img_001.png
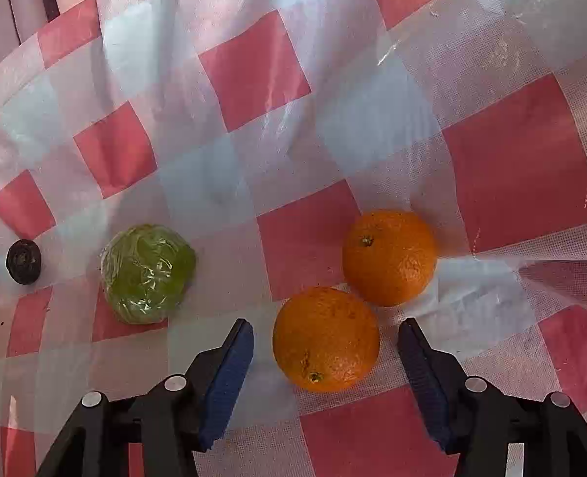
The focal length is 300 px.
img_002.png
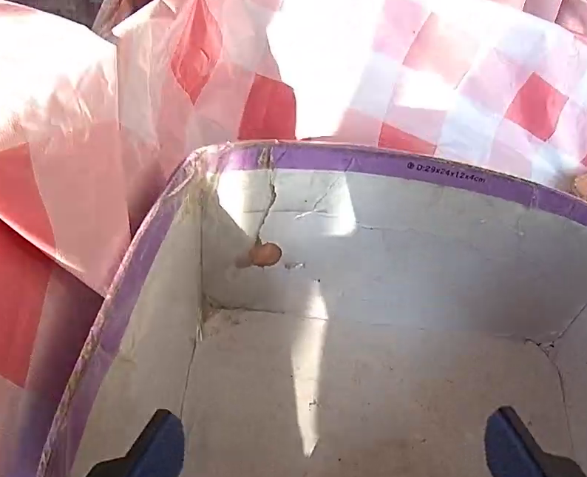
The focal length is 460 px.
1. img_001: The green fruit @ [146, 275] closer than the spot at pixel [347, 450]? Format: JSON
{"result": false}
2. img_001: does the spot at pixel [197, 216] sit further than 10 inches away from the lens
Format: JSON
{"result": false}
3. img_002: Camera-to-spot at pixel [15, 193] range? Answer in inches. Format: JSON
{"result_in": 4.0}
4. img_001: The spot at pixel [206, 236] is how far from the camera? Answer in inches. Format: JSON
{"result_in": 6.9}
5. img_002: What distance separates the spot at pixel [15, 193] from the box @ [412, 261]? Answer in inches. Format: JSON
{"result_in": 8.0}
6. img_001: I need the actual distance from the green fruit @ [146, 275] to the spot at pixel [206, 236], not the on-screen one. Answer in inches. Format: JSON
{"result_in": 2.0}
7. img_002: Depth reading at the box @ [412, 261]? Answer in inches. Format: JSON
{"result_in": 9.8}
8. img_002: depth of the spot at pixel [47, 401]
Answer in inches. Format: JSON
{"result_in": 4.7}
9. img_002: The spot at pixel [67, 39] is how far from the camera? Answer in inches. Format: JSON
{"result_in": 5.1}
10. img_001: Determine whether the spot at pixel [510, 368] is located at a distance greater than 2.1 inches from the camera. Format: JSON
{"result": true}
